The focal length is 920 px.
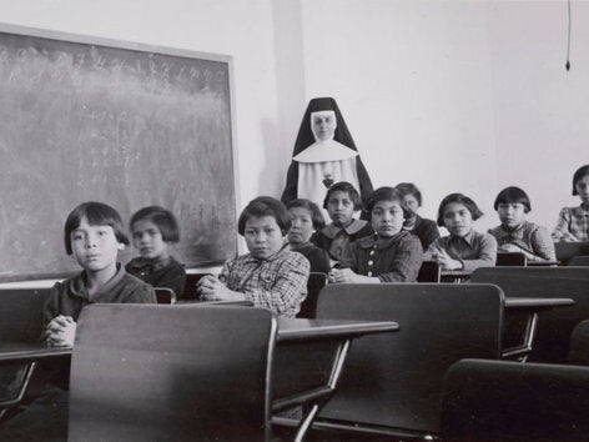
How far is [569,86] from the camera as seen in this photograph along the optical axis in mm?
8097

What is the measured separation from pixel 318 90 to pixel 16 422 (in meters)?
4.16

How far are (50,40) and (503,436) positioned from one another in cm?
417

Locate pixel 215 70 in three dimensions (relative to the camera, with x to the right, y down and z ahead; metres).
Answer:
(-0.50, -0.95, 5.78)

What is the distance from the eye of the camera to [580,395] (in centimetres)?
105

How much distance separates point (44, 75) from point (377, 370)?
328 centimetres

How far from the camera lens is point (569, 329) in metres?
2.53

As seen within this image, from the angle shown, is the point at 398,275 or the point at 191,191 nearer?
the point at 398,275

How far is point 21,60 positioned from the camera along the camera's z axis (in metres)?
4.65

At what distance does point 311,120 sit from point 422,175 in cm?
167

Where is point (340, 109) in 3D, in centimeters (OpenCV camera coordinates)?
(32, -78, 645)

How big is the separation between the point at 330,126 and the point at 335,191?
508 mm

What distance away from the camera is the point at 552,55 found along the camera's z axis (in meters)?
8.19

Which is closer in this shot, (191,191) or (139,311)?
(139,311)

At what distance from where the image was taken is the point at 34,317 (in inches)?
107

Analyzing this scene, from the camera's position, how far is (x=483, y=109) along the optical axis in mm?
8244

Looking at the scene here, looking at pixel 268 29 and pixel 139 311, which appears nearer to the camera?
pixel 139 311

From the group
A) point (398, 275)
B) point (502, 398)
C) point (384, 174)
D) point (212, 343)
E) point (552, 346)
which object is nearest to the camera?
point (502, 398)

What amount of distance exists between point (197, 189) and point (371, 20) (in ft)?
7.20

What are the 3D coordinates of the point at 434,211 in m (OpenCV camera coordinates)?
(1.13, -0.08, 7.41)

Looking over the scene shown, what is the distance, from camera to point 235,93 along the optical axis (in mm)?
5934

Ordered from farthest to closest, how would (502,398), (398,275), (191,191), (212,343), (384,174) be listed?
(384,174), (191,191), (398,275), (212,343), (502,398)

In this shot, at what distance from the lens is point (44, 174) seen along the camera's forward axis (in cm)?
471
